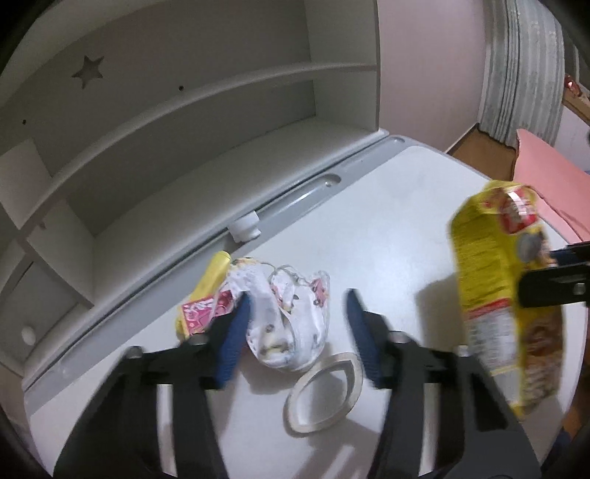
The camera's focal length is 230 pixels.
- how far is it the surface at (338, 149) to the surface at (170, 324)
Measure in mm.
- Close to 298 millimetres.
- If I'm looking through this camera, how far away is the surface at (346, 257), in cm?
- Roughly 18.5 centimetres from the viewpoint.
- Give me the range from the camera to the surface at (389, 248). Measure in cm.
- That's 18.5 centimetres.
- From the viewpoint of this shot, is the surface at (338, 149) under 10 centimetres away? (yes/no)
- no
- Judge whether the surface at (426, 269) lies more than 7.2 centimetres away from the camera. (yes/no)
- yes
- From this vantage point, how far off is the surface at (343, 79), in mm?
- The depth is 315 millimetres.
